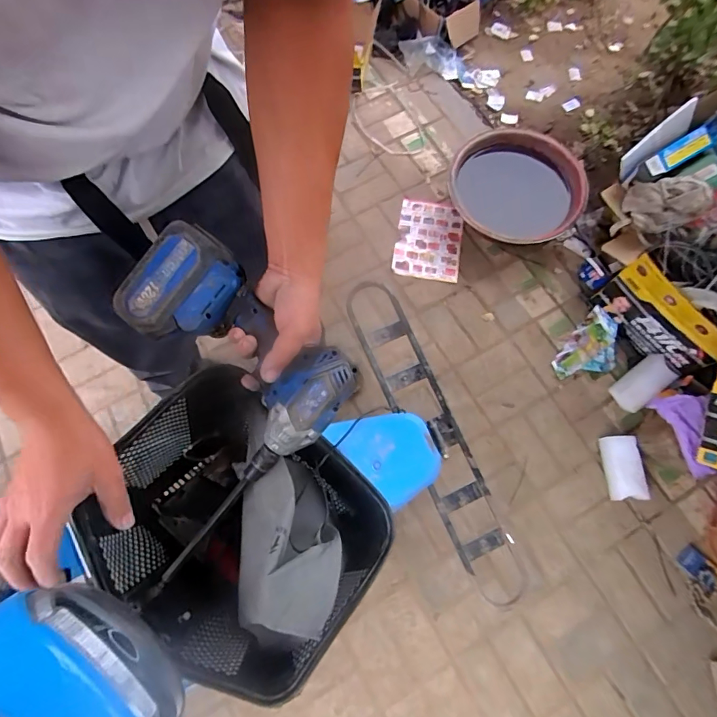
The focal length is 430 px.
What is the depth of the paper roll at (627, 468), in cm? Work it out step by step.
Endpoints: (617, 435), (632, 499)
Real size ≈ 17.1 cm
Size in pixels = √((632 − 617)² + (499 − 435)²) = 66 px
Depth = focal length × real size / size in pixels = 430 × 17.1 / 66 = 111.4 cm
